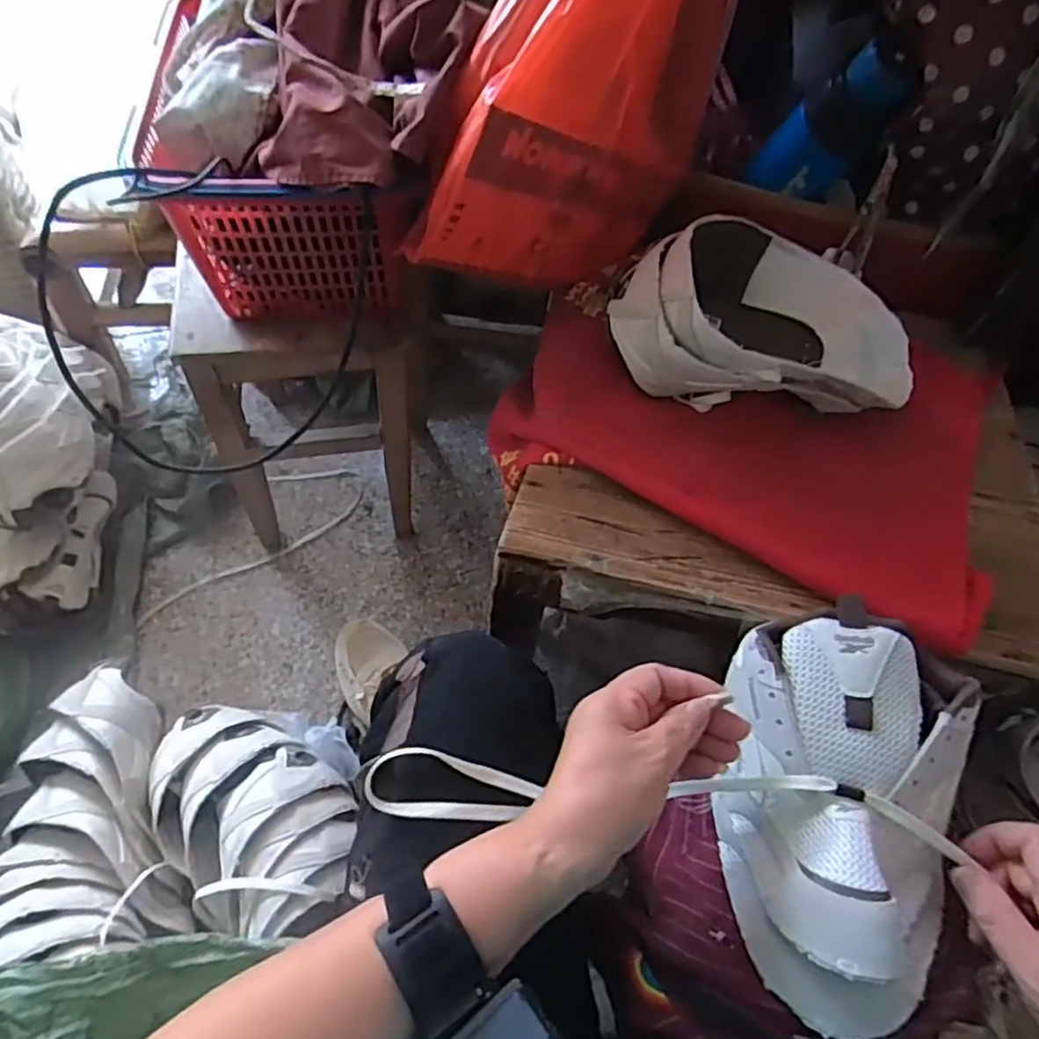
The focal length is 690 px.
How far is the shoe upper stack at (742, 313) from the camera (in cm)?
57.1
